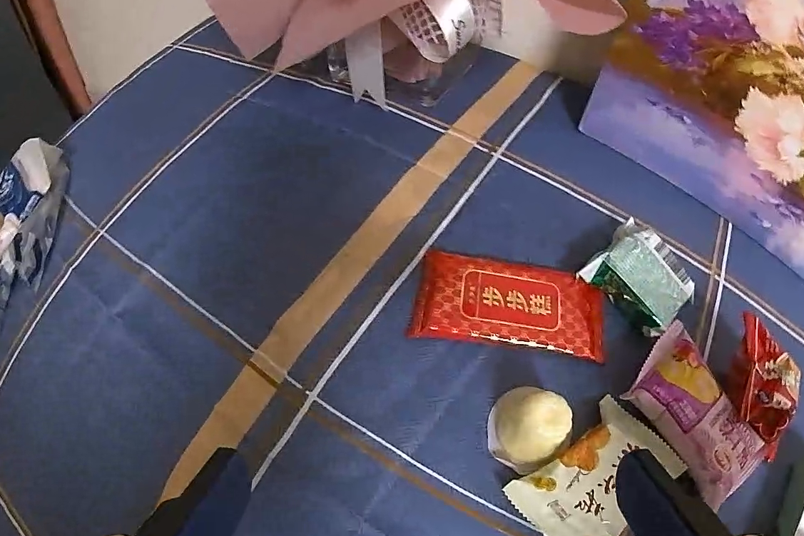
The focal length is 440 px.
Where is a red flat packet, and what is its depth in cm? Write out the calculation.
Location: (508, 307)
Opposite edges: (417, 292), (603, 318)
Span in the image = √((603 − 417)² + (318 − 292)²) = 188 px
Real span ≈ 11.9 cm
Depth = focal length × real span / span in the image = 440 × 11.9 / 188 = 27.9 cm
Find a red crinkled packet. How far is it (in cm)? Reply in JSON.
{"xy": [766, 384], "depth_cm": 20.7}
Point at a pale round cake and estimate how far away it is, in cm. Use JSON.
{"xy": [533, 428], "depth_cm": 20.5}
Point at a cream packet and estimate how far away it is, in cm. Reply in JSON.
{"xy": [583, 498], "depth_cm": 20.4}
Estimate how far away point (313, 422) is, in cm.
23.1
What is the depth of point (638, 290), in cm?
24.7
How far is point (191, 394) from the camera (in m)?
0.232
